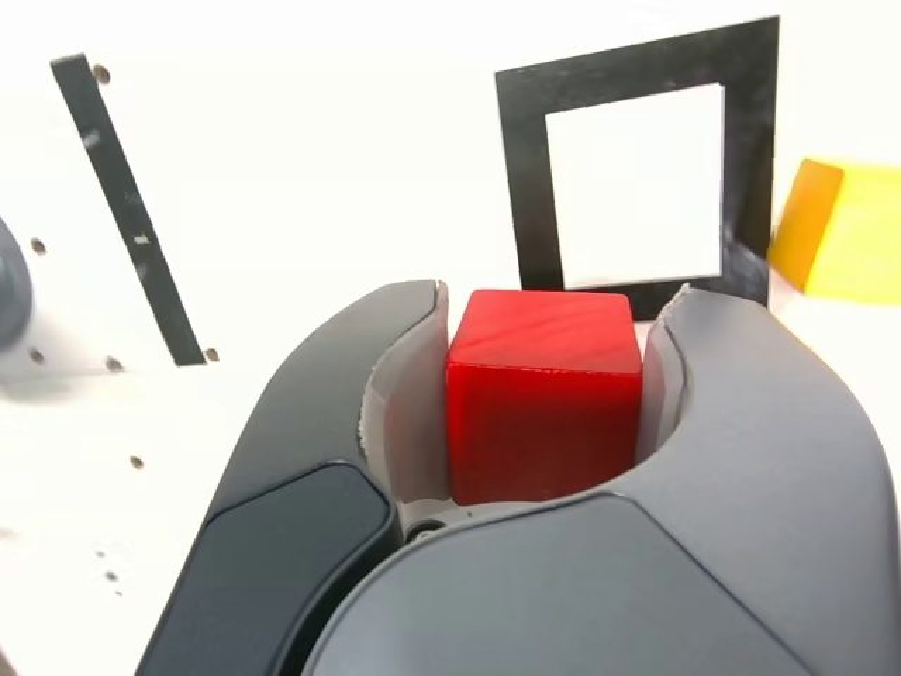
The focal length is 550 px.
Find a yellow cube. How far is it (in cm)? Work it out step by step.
Position in the image: (845, 233)
Edges: (833, 299), (842, 161)
Apparent span = √((842 − 833)² + (299 − 161)²) = 138 px
Real span ≈ 4.2 cm
Depth = focal length × real span / apparent span = 550 × 4.2 / 138 = 16.7 cm
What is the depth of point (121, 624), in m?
0.406
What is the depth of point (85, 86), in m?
0.239
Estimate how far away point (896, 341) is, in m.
0.214
